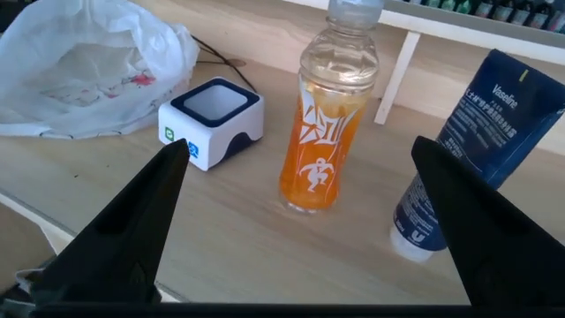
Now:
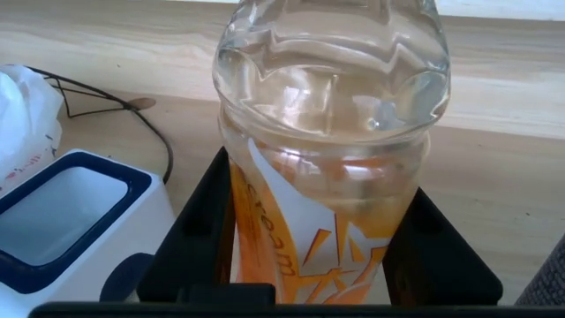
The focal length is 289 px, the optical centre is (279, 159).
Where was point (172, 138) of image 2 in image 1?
[257, 88]
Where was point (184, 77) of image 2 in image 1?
[269, 49]
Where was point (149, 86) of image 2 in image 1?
[243, 51]
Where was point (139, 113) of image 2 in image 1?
[236, 69]
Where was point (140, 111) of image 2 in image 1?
[237, 68]
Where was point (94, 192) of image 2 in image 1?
[229, 98]
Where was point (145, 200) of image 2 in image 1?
[255, 106]
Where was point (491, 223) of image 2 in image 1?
hidden
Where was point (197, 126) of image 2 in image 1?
[273, 84]
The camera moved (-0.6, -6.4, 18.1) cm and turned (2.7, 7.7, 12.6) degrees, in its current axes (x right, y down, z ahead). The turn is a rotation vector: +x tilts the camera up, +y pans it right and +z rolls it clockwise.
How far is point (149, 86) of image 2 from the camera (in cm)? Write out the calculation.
Match in image 1: (243, 51)
Lens distortion: small
Corrected for the turn = (243, 51) rotated by (-2.7, -7.7, -12.6) degrees = (182, 78)
Disparity in x = 182 - 149 = 33 px
Pixels from centre = 182 - 279 = -97 px
Depth = (focal length * move right - pixels from centre * move ahead) / disparity = (289 * (-0.6) - (-97) * 18.1) / 33 = (-173.4 - (-1755.7)) / 33 = 1582.3 / 33 = 47.9 cm
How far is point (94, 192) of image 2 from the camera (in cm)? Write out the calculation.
Match in image 1: (229, 98)
Lens distortion: small
Corrected for the turn = (229, 98) rotated by (-2.7, -7.7, -12.6) degrees = (178, 127)
Disparity in x = 178 - 94 = 84 px
Pixels from centre = 178 - 279 = -101 px
Depth = (focal length * move right - pixels from centre * move ahead) / disparity = (289 * (-0.6) - (-101) * 18.1) / 84 = (-173.4 - (-1828.1)) / 84 = 1654.7 / 84 = 19.7 cm
